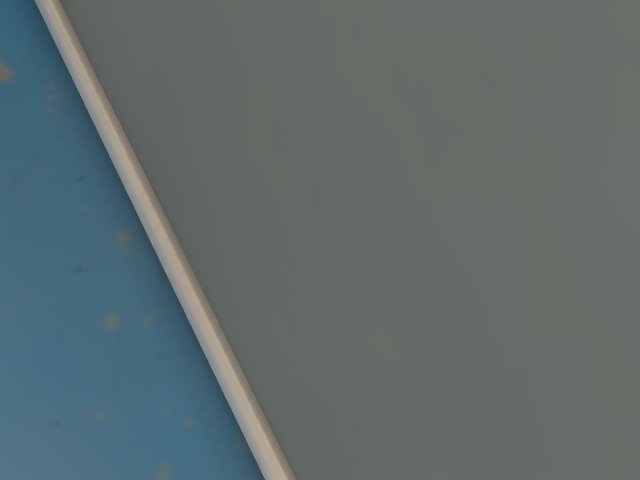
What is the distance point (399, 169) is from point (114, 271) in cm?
47.8

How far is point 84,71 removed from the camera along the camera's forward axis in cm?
47.4

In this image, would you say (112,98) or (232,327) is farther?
(112,98)

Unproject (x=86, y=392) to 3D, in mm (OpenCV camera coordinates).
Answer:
(-222, 145, 463)

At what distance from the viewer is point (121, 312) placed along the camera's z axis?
19.52 inches

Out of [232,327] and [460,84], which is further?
[232,327]

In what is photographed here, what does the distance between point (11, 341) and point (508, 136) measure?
1.710ft

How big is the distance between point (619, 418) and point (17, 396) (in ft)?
1.676

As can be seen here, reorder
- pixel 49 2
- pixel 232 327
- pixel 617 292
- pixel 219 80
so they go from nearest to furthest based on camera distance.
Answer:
pixel 617 292
pixel 219 80
pixel 232 327
pixel 49 2

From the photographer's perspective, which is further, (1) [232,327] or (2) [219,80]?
(1) [232,327]

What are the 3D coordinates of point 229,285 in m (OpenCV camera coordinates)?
(-0.055, 0.028, 0.299)

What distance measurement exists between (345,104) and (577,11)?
5.3 centimetres

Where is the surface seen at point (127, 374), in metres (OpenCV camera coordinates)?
(-0.188, 0.132, 0.476)

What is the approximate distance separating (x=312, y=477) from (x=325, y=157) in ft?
0.865

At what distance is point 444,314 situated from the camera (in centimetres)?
9.9

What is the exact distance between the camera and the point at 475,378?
9.8cm

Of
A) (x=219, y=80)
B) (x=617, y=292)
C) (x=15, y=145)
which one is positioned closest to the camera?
(x=617, y=292)

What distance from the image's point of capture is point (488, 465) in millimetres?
108

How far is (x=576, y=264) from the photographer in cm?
6.5

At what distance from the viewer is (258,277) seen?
22.5 cm

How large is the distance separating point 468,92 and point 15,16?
0.695m

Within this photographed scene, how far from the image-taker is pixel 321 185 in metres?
0.125

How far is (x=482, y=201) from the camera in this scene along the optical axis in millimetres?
76
